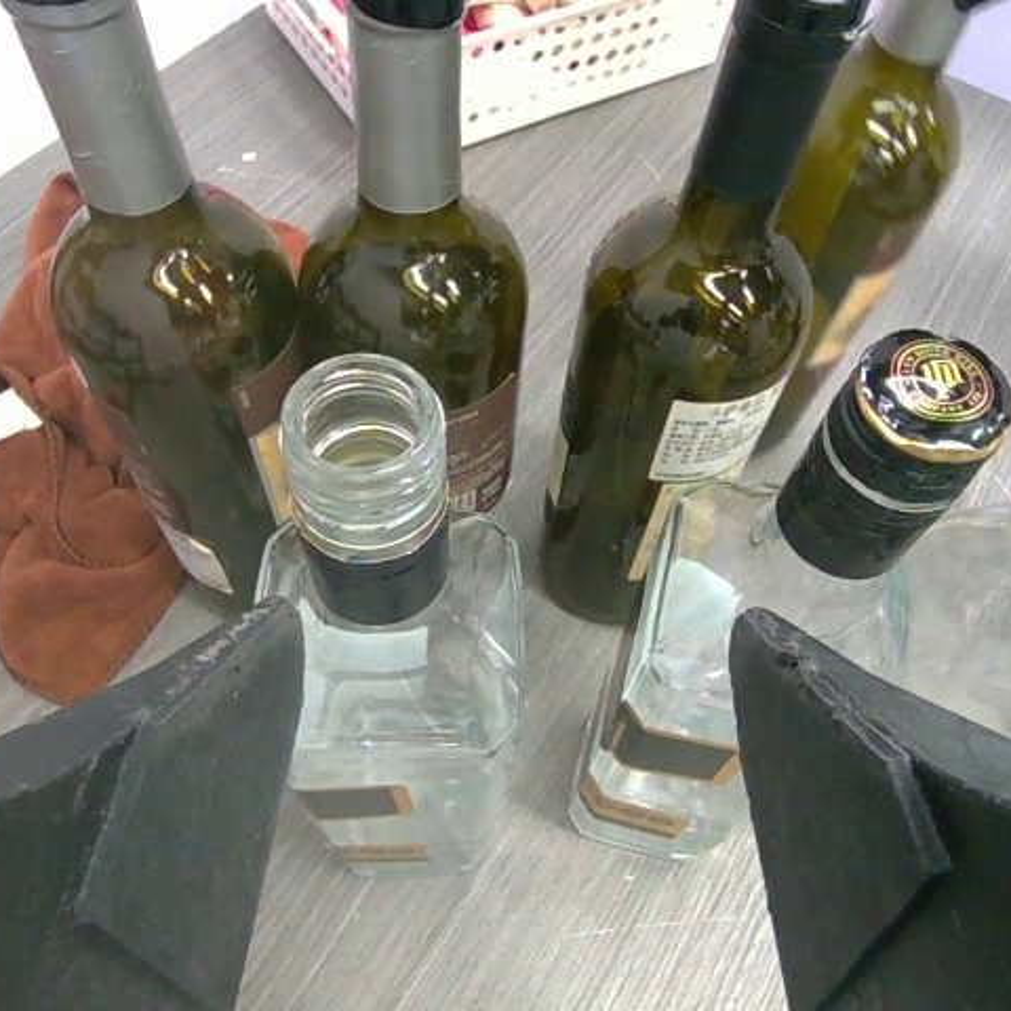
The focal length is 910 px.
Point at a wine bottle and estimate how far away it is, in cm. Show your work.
Position in the image: (413, 283)
Edges: (314, 241), (522, 261)
Size in pixels = √((522 − 314)² + (261 − 241)²) = 209 px
True size ≈ 6.3 cm
Distance = focal length × true size / size in pixels = 910 × 6.3 / 209 = 27.4 cm
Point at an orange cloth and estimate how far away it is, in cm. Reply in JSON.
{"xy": [78, 578], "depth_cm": 39.4}
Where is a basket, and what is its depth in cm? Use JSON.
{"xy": [599, 47], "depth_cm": 58.6}
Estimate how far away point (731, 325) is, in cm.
27.1
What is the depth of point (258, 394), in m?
0.29
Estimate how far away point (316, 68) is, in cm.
60.7
